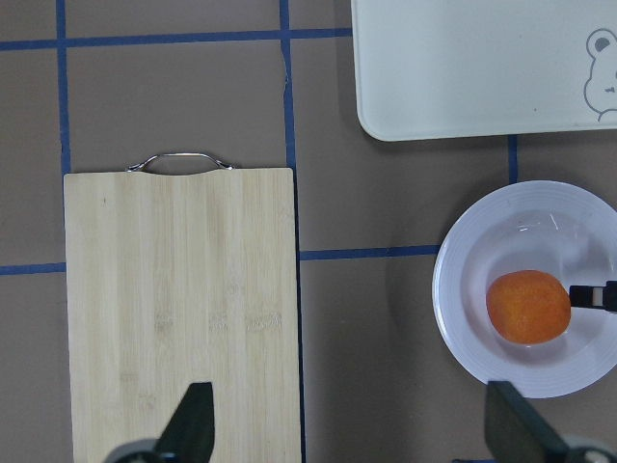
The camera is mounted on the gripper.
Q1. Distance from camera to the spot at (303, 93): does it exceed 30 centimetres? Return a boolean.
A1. true

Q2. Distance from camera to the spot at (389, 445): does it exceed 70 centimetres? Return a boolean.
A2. false

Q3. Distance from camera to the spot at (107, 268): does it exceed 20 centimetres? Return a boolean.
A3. true

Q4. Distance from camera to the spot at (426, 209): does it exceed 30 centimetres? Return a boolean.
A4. true

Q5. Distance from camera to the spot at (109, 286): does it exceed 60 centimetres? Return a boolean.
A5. false

